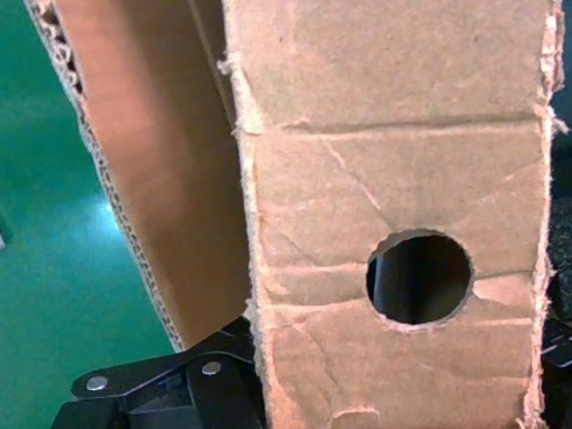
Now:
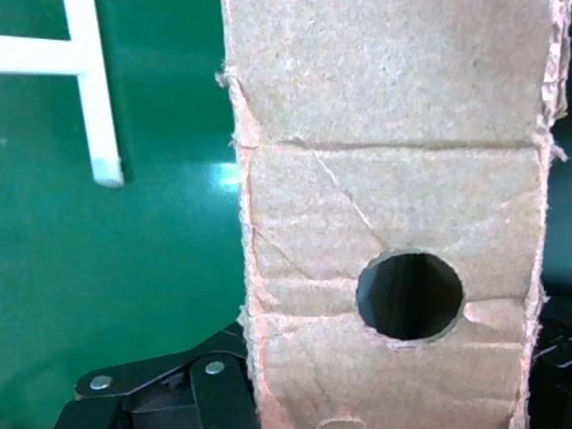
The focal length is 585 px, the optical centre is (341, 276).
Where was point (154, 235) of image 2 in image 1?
[52, 286]
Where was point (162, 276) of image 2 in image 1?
[74, 325]
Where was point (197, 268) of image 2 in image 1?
[107, 306]
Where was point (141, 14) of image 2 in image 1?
out of view
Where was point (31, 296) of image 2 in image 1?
out of view
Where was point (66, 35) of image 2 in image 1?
out of view
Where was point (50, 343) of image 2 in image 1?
out of view
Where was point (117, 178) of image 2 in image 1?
out of view
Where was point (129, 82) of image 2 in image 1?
out of view
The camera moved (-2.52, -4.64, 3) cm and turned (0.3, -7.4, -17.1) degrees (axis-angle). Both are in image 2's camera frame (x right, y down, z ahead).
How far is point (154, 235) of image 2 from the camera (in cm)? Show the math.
Same point in image 1: (52, 286)
Lens distortion: small
Corrected for the turn = (52, 286) rotated by (-0.3, 7.4, 17.1) degrees = (149, 218)
Disparity in y = 218 - 235 = -17 px
Pixels from centre = 218 - 276 = -58 px
Depth = (focal length * move down - pixels from centre * move ahead) / disparity = (585 * (-4.64) - (-58) * 3) / (-17) = (-2714.4 - (-174)) / (-17) = -2540.4 / (-17) = 149.4 cm
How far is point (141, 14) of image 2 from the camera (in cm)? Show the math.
Same point in image 1: out of view, so can't triangulate
Estimated depth ≈ 126.1 cm
